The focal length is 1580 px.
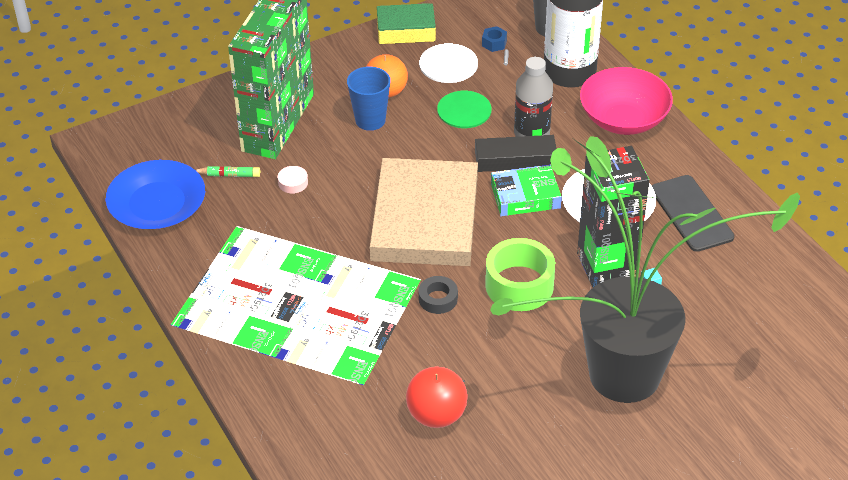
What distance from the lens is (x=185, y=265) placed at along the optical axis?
2.314 meters

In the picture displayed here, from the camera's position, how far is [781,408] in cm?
212.2

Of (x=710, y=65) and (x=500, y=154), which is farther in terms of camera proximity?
(x=710, y=65)

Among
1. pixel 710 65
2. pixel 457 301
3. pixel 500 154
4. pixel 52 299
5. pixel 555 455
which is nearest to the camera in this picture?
pixel 555 455

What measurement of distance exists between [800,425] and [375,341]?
0.587 m

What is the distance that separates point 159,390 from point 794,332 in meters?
1.354

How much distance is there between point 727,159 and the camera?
2.460 m

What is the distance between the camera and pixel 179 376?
122.02 inches

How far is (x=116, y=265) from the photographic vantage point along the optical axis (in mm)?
3307

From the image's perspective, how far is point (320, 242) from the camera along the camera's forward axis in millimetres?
2343

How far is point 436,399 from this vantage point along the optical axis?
2.053 meters

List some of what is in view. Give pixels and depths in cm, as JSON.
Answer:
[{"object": "box", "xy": [271, 74], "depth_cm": 236.2}, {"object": "bottle", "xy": [533, 100], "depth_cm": 242.4}]

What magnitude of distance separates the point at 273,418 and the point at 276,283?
24.4 cm

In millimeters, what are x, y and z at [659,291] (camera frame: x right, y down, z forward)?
(313, 68, 2103)

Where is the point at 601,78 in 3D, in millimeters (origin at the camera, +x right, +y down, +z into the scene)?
(285, -259, 2541)

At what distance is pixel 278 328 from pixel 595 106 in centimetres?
66.0

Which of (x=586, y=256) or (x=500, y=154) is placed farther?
(x=500, y=154)

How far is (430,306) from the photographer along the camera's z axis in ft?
7.336
